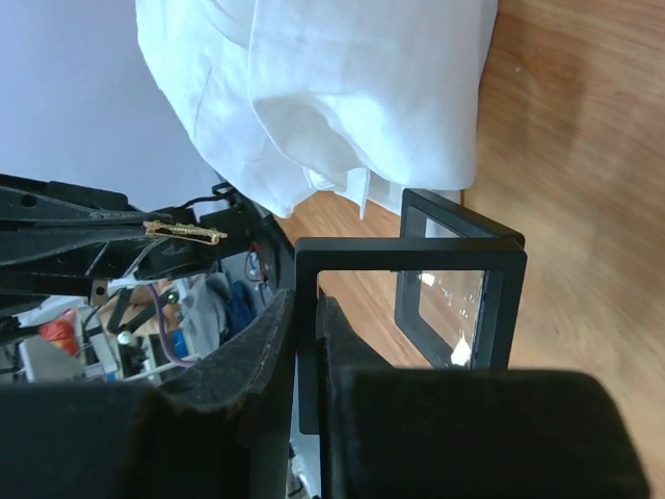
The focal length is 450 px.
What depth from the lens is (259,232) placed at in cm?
55.7

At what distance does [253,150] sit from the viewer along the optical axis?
344 mm

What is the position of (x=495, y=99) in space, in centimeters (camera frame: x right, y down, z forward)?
(6.3, -5.8, 17.3)

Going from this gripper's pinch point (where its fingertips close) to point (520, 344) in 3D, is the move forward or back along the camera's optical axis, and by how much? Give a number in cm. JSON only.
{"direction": "forward", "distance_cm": 5.0}

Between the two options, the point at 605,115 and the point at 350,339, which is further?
the point at 605,115

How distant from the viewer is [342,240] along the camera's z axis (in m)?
0.135

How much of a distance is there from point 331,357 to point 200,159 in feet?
2.700

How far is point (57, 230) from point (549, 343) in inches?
10.14

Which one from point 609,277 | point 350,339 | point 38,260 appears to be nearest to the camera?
point 350,339

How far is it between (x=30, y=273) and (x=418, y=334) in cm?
23.0

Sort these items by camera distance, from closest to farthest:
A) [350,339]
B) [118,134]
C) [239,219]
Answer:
[350,339] → [239,219] → [118,134]

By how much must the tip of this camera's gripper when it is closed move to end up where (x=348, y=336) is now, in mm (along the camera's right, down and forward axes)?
(12, 3, -45)

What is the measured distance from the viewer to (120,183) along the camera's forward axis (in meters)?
0.803

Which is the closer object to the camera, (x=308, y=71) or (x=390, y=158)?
(x=308, y=71)

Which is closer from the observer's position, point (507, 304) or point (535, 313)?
point (507, 304)

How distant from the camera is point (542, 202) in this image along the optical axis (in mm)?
166

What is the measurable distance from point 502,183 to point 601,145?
0.045 meters

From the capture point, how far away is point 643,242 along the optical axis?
13.7 cm

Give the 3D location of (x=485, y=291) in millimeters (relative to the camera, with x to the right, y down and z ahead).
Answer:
(48, 13, 139)

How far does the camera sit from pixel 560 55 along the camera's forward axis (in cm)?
14.3

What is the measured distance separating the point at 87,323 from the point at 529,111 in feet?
3.169

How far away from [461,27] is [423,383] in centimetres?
13.1

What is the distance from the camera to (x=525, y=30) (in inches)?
5.97

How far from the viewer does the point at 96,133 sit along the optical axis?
0.733 metres

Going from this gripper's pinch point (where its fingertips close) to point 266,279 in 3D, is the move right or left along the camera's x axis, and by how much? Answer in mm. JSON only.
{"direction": "left", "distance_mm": 82}

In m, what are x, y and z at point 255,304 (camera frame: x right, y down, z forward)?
(-0.134, 0.094, 0.771)

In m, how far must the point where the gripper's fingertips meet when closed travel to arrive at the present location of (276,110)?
0.066
